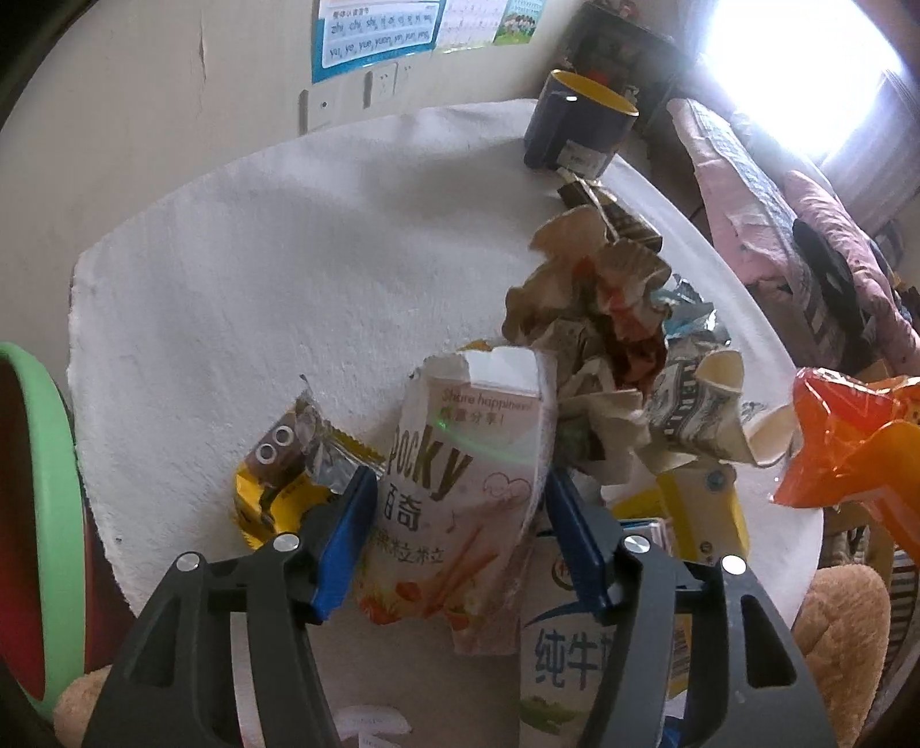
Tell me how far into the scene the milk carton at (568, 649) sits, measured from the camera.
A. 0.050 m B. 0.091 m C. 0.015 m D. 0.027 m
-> B.
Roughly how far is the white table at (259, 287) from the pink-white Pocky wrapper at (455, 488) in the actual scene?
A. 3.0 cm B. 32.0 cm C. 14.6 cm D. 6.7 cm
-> C.
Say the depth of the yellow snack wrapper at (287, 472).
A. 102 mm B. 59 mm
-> A.
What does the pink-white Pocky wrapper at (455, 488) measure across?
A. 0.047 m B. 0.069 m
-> A.
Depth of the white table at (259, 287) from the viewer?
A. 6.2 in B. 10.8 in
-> A.
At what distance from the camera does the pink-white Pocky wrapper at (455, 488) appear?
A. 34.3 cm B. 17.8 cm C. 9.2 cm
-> C.
